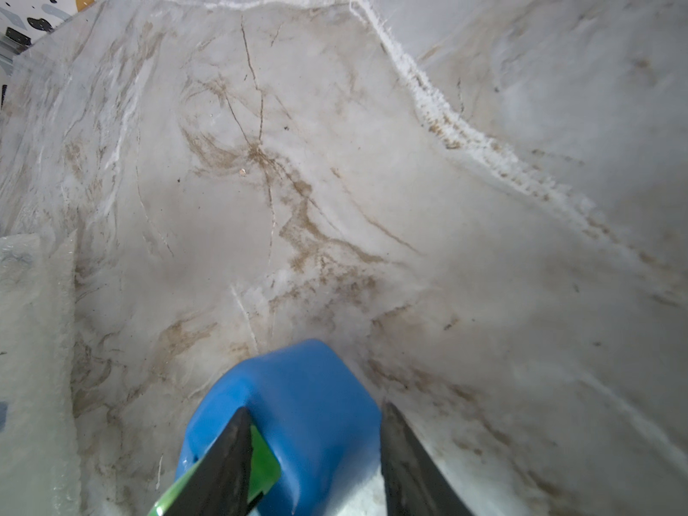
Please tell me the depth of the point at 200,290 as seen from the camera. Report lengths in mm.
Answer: roughly 178 millimeters
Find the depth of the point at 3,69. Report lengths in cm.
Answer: roughly 49.1 centimeters
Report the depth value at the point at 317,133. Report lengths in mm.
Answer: roughly 159 millimeters
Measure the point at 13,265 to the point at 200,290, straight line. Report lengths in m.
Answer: roughly 0.194 meters
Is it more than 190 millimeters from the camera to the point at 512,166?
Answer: no
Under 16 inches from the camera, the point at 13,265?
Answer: yes
